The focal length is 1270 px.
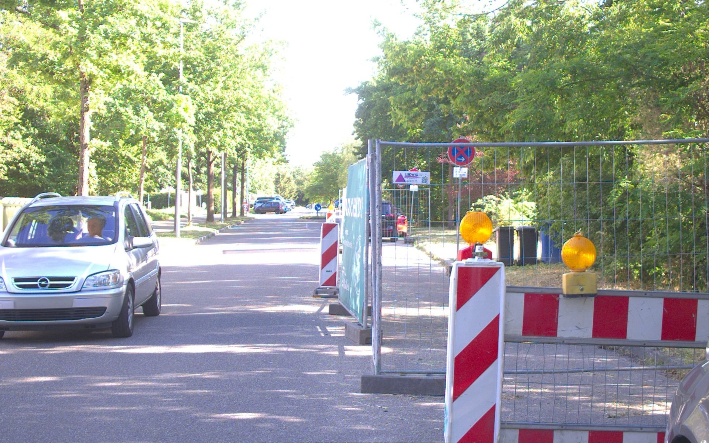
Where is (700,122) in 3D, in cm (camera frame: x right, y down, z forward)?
(393, -106, 1429)

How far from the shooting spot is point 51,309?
1393 centimetres

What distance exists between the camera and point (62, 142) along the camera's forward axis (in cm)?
6656

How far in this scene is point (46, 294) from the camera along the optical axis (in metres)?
14.0

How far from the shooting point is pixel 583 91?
1614 centimetres

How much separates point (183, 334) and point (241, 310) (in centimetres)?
308

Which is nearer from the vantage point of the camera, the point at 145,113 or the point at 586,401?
the point at 586,401

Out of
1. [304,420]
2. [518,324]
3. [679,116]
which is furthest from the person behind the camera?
[679,116]

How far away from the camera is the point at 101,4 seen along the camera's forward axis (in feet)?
111

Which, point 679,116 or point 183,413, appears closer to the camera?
point 183,413

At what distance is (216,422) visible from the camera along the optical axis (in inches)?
347

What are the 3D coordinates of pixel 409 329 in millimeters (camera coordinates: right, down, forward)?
(699, 1355, 15366)

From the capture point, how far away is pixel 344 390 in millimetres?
10235

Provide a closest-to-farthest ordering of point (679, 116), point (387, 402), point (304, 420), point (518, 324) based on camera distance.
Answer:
point (518, 324)
point (304, 420)
point (387, 402)
point (679, 116)

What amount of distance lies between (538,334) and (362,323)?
29.3 ft

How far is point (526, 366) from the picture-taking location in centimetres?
1206

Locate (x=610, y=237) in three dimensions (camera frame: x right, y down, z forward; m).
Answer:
(4.13, 0.32, 20.19)

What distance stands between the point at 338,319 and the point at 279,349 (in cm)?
347

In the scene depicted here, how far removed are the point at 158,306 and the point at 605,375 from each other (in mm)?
7544

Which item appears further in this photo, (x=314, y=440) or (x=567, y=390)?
(x=567, y=390)

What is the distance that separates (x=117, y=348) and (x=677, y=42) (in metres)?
7.70

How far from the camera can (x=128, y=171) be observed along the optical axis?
68.1 m

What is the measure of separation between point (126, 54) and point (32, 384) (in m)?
25.1
